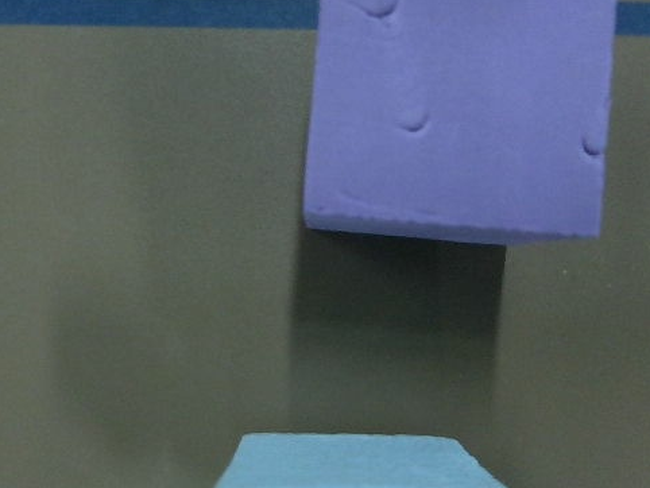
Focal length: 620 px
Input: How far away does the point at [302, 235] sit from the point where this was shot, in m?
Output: roughly 0.188 m
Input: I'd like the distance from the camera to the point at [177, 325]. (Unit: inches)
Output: roughly 7.3 in
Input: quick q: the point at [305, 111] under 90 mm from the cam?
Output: nope
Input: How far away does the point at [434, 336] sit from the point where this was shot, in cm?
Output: roughly 18.8 cm
